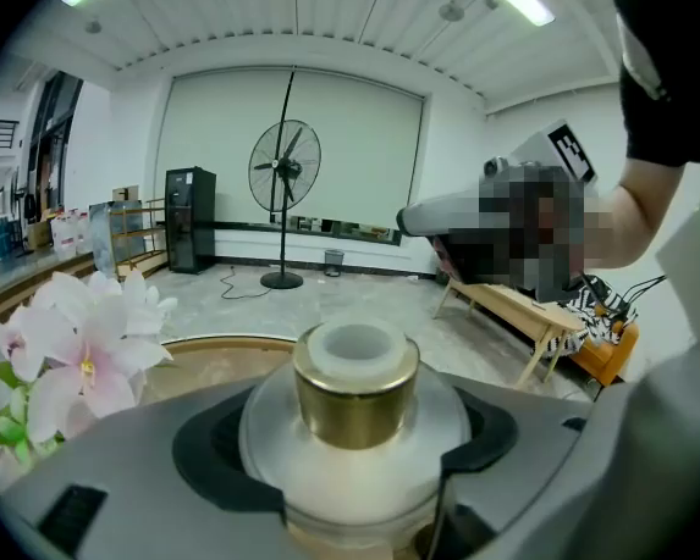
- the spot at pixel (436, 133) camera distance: 1.96 meters
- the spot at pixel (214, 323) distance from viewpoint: 1.01 meters
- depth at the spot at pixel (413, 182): 2.31 meters
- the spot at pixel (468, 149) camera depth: 2.09 meters
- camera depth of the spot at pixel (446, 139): 2.00 meters
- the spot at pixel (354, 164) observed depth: 2.14 meters
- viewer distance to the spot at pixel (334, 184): 2.19 meters
